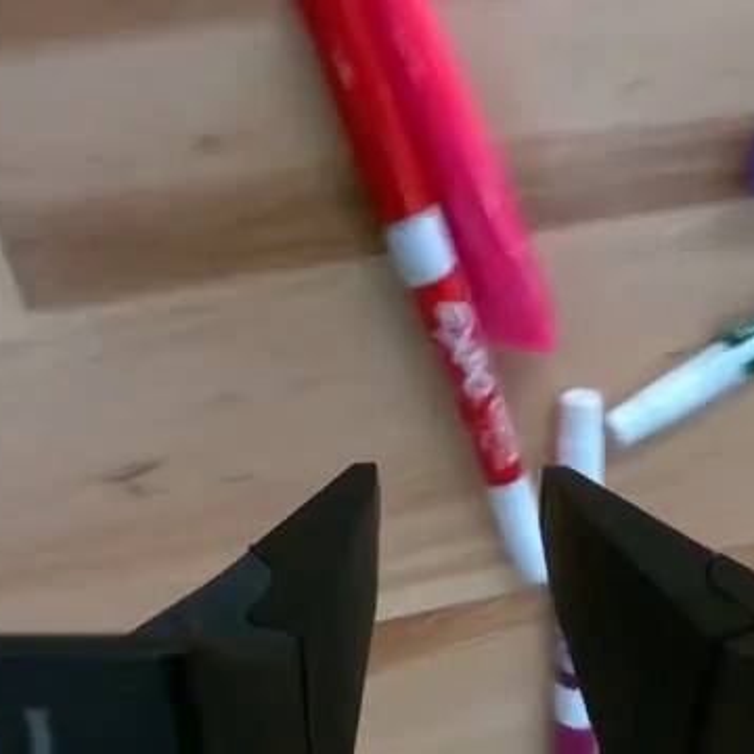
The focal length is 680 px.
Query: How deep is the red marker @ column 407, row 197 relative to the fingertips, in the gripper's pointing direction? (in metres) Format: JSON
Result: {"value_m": 0.031}
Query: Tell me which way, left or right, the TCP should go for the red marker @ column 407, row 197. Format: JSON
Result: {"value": "left"}
